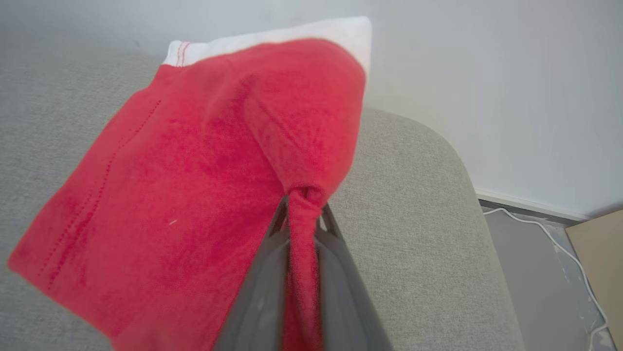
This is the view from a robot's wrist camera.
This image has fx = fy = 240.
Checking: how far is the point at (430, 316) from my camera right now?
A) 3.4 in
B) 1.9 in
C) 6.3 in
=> C)
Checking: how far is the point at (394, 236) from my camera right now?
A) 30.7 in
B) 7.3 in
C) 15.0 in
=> B)
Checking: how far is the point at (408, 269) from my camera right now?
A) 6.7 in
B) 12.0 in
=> A)
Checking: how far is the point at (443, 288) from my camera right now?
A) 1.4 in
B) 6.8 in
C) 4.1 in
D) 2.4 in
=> B)
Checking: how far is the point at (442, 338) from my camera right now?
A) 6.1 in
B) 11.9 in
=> A)
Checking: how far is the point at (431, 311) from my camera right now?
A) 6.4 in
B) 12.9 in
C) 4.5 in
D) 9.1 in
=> A)
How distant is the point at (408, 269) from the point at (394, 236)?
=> 1.0 in.
